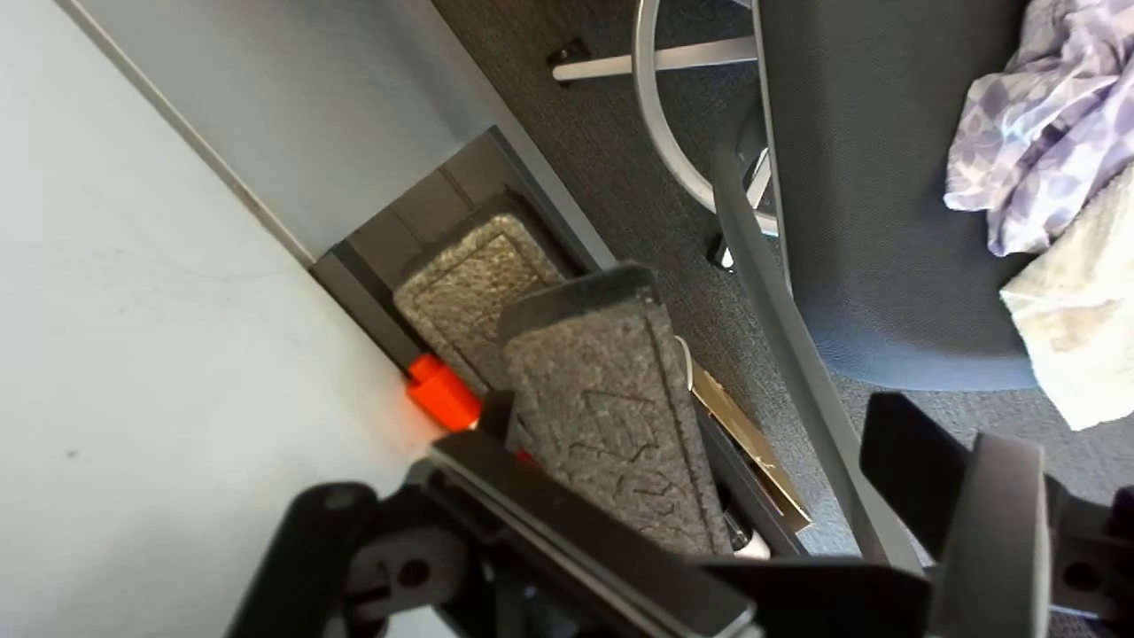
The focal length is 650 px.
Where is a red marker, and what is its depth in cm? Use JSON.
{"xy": [443, 392], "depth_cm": 22.2}
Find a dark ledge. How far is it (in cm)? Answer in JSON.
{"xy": [424, 213], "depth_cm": 22.0}
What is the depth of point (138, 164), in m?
0.173
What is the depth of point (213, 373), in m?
0.153
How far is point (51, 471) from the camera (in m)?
0.108
